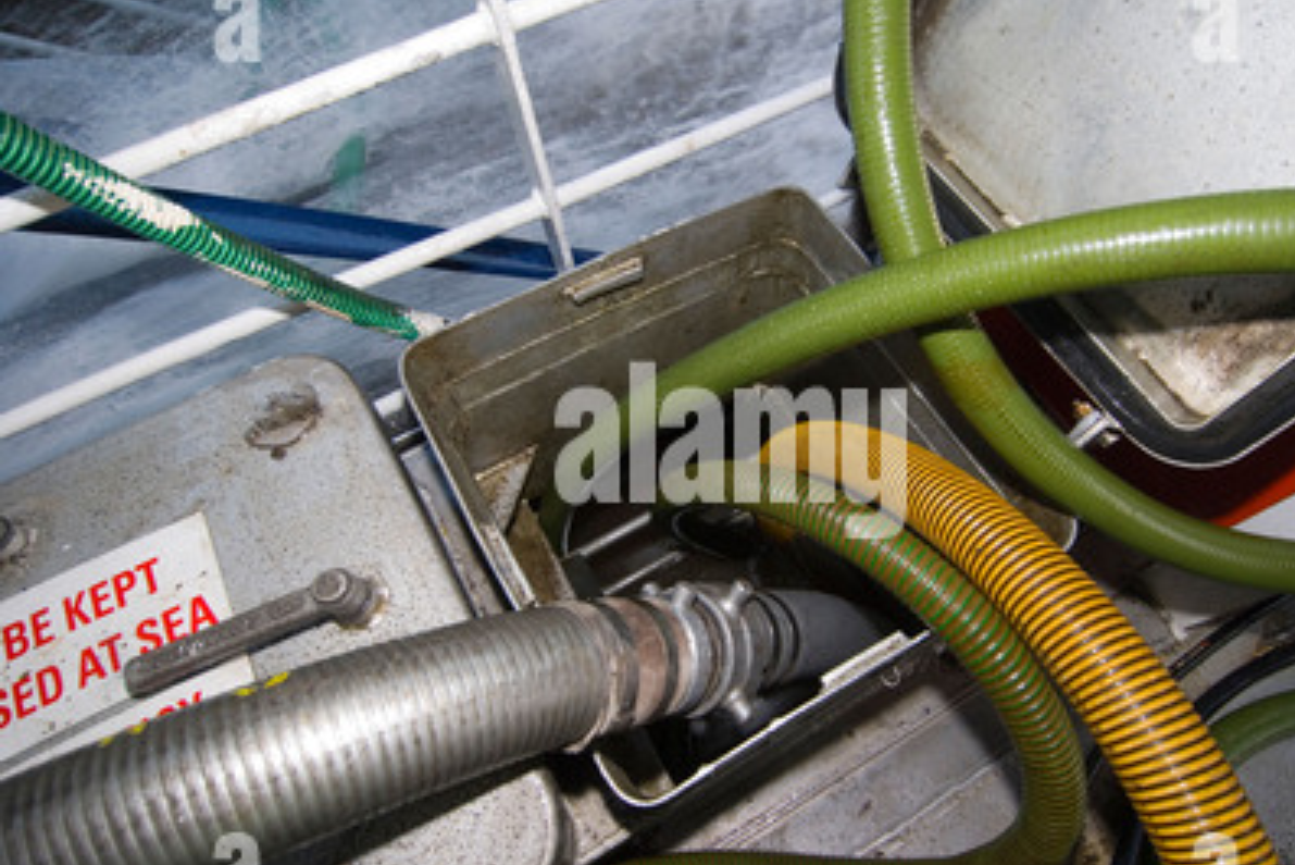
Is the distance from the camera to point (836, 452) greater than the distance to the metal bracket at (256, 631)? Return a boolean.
true
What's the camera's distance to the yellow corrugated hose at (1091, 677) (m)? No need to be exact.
Maybe 0.76 meters.
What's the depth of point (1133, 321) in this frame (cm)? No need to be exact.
91 centimeters or so.
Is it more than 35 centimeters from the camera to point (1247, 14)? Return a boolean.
true
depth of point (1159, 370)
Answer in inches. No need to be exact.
Its depth is about 35 inches.
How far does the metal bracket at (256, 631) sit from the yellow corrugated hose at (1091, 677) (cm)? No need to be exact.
Around 64 centimeters.
